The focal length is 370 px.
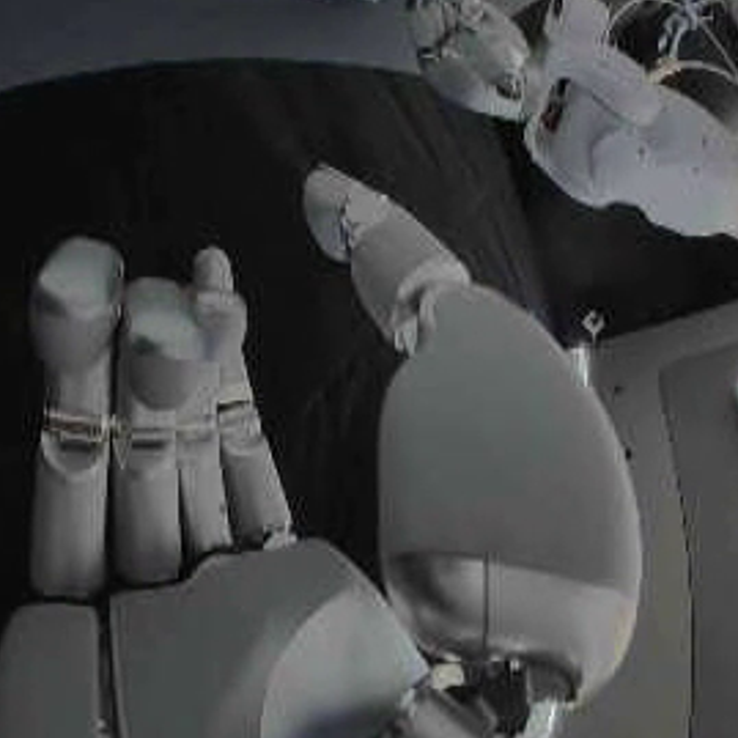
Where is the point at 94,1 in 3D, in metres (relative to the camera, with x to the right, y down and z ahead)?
(-0.144, -0.164, 0.125)

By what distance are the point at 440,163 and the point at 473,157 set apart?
21.35 inches

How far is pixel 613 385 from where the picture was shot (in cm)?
304.7

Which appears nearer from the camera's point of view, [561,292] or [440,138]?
[440,138]

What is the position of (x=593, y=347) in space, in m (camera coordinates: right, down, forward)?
(2.142, -0.130, 3.248)

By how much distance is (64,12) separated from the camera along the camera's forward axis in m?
0.116

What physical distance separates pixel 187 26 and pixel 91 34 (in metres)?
0.077

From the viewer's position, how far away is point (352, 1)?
299 millimetres

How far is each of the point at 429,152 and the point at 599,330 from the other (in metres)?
2.593

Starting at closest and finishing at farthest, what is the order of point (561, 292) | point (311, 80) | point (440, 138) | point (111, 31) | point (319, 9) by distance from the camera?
point (111, 31), point (319, 9), point (311, 80), point (440, 138), point (561, 292)

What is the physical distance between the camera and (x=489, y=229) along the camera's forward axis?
6.701ft

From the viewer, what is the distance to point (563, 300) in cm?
315.2

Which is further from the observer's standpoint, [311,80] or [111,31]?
[311,80]

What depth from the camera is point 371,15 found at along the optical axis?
13.76 inches

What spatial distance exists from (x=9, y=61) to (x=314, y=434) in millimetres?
665

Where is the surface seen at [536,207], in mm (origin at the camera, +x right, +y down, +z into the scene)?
(1421, -1032, 2856)

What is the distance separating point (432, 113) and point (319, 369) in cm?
125.0

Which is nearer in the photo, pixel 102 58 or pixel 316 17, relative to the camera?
pixel 102 58

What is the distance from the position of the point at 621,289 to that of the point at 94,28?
12.507ft

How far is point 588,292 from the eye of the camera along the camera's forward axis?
307.4 centimetres

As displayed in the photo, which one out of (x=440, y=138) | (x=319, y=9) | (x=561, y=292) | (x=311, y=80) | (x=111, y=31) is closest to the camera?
(x=111, y=31)

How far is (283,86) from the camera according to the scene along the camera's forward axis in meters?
0.744

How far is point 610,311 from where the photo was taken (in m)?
3.111
